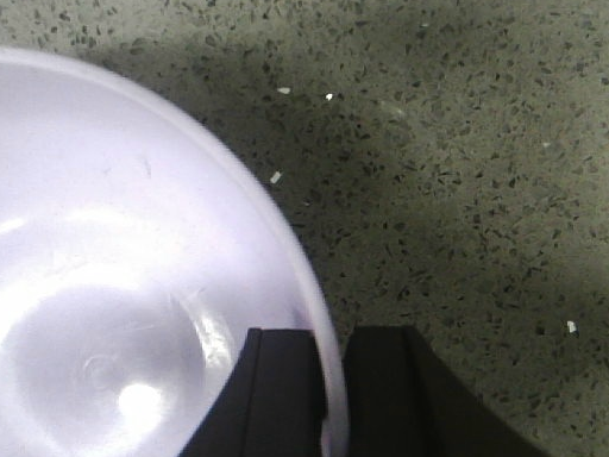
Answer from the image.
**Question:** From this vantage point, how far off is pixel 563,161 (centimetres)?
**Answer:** About 16.9 centimeters

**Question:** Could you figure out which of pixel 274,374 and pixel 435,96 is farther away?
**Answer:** Pixel 435,96

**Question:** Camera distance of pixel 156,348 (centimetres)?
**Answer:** About 15.8 centimeters

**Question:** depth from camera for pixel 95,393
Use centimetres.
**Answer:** About 16.0 centimeters

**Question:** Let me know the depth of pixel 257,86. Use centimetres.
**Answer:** About 16.7 centimeters

